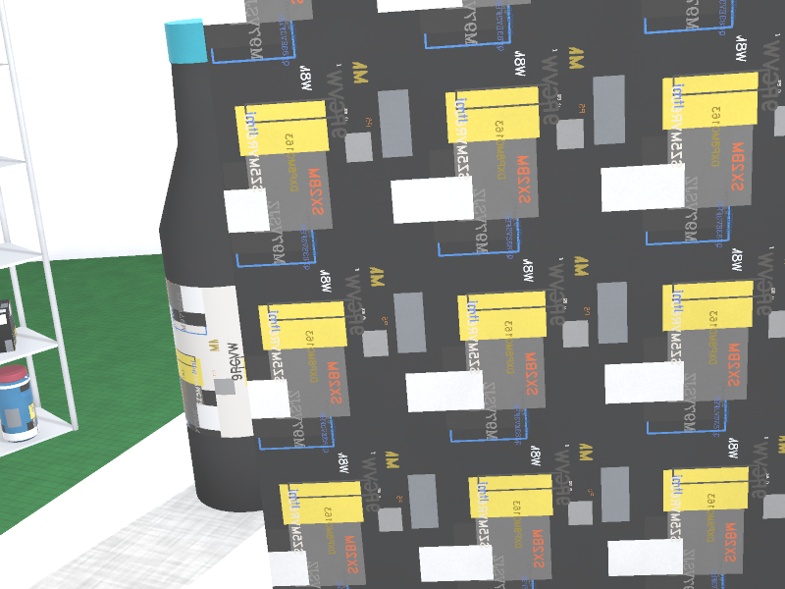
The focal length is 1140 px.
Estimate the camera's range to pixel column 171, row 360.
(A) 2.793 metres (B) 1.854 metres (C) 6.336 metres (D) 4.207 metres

(A) 2.793 metres

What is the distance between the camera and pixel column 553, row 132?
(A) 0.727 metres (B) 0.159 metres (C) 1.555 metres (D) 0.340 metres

(D) 0.340 metres

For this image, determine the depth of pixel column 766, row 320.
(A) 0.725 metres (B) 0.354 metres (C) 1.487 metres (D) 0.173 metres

(B) 0.354 metres

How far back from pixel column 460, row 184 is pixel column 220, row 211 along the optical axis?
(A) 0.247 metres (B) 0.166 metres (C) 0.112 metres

(B) 0.166 metres

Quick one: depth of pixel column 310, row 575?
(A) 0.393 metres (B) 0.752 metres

(A) 0.393 metres

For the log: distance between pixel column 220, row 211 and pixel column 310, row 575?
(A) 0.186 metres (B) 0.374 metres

(A) 0.186 metres

